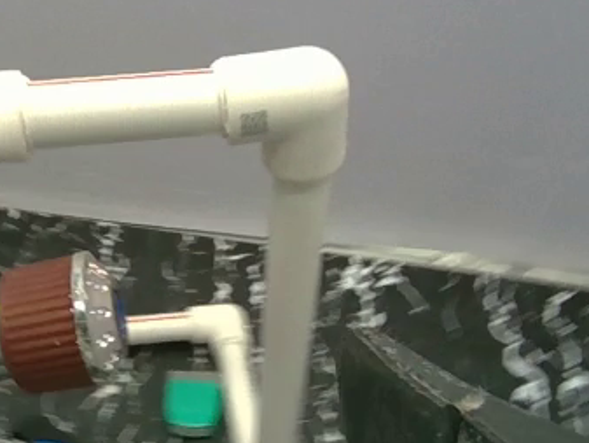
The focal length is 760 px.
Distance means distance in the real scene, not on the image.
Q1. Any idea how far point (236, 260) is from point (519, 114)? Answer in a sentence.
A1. That's roughly 28.9 centimetres.

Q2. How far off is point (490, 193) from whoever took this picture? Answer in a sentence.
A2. I'd estimate 76.8 centimetres.

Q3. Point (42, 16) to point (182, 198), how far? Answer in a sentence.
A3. It's about 22.9 centimetres.

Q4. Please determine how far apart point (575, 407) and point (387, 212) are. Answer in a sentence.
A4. They're about 24.5 centimetres apart.

